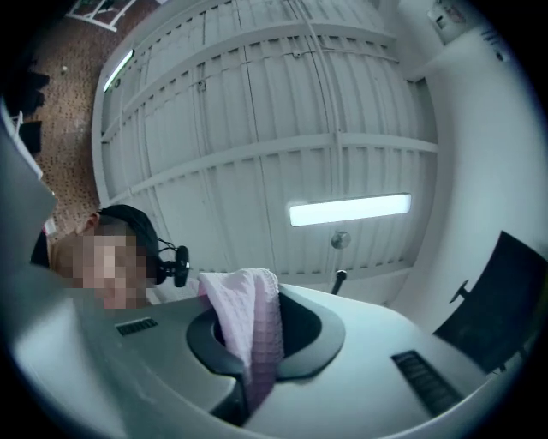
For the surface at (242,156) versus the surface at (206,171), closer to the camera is the surface at (242,156).
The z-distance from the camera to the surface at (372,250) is 5 feet.
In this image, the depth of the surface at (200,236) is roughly 6 feet.
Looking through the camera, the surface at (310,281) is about 5 feet away.
